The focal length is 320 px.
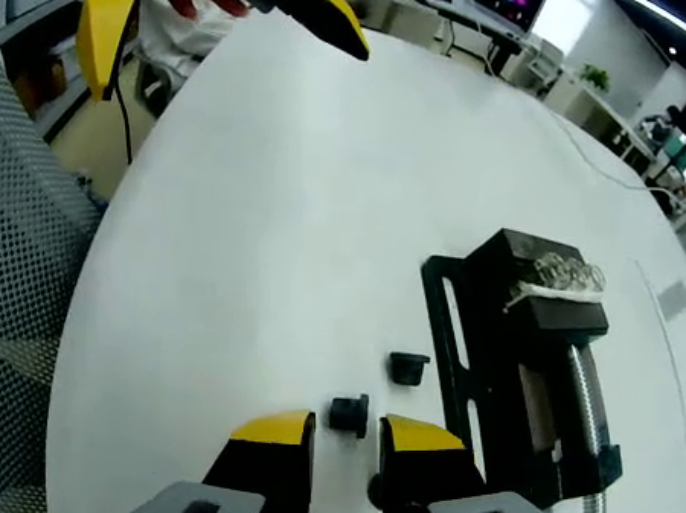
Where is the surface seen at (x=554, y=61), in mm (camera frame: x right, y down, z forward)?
(2585, -2409, 2795)

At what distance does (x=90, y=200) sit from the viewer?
0.143 metres

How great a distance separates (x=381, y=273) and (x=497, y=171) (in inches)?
7.77

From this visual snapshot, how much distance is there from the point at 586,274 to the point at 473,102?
0.332m

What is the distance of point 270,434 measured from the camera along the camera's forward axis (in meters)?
0.087

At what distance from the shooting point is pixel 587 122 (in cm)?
280.4

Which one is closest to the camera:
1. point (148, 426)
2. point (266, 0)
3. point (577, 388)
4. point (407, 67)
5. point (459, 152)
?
point (148, 426)

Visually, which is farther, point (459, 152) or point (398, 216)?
point (459, 152)

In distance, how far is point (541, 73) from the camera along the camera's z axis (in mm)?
2982

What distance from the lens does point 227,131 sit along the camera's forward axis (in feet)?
0.671

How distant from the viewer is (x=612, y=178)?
49.1 cm

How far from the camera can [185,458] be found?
95 mm

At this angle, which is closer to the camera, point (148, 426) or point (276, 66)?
point (148, 426)

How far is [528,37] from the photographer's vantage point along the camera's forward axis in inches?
19.23

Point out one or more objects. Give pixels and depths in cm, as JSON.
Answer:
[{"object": "vise", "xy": [529, 360], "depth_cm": 13.5}]

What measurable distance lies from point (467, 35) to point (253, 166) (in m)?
4.177

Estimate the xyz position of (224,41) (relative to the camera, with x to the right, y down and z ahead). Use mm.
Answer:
(-139, -253, 300)

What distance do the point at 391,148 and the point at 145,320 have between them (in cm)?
21.1
